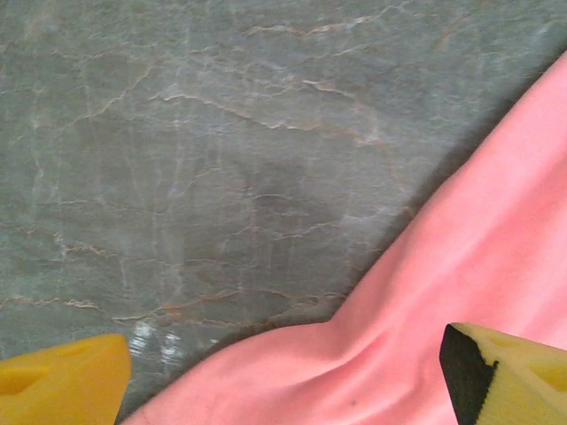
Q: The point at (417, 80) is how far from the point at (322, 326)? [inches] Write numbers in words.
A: Five inches.
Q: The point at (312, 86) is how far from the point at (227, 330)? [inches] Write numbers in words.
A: Five inches.
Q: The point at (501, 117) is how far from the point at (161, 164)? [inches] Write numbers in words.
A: Six inches.
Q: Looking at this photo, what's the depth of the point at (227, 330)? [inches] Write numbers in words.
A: Seven inches.
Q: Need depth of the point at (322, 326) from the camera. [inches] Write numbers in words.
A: Six inches.
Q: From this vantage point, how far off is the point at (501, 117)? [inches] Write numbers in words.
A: Six inches.
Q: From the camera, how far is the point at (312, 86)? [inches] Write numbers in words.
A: Six inches.
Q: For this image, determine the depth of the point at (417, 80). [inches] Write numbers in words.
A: Six inches.
